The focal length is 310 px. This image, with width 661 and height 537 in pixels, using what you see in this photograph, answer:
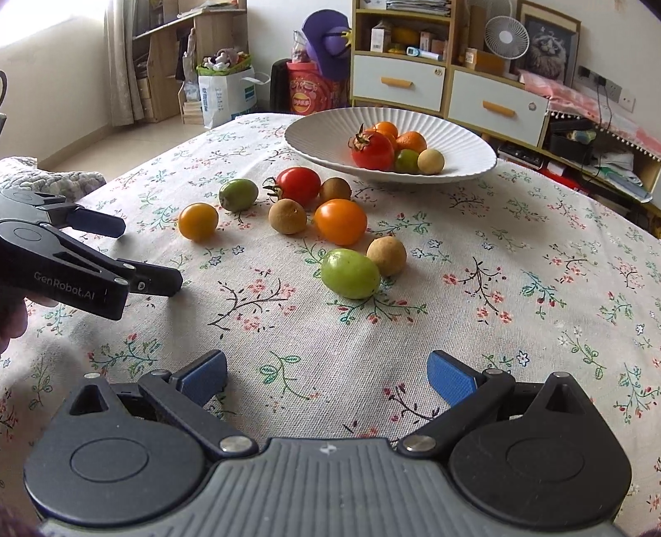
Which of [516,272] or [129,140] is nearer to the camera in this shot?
[516,272]

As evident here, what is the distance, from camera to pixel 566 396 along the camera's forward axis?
66 millimetres

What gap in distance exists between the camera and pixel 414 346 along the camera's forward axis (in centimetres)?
15.9

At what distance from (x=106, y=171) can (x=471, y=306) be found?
1.691 metres

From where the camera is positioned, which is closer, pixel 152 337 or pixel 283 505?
pixel 283 505

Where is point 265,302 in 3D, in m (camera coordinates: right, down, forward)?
(-0.038, 0.020, 0.180)

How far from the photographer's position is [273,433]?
12.2 cm

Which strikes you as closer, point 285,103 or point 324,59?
point 324,59

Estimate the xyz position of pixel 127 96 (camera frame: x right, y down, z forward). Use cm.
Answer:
(-138.9, -120.8, 155.6)

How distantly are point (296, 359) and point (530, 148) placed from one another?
1.174 meters

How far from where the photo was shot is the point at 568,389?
0.066 m

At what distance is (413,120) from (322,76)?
105.1cm

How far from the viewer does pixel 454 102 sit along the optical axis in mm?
958

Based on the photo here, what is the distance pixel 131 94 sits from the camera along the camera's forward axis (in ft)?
5.181

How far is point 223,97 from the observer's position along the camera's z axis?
135.4cm

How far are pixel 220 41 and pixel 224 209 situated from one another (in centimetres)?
174.0

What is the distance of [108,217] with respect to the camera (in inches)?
8.31

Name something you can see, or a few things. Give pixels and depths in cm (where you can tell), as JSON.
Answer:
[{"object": "small fan", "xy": [506, 38]}, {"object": "small green fruit", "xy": [407, 161], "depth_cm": 27.7}, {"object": "white paper bag", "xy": [223, 95], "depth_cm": 134.8}, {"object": "bright green fruit", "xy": [350, 272], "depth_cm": 16.8}]
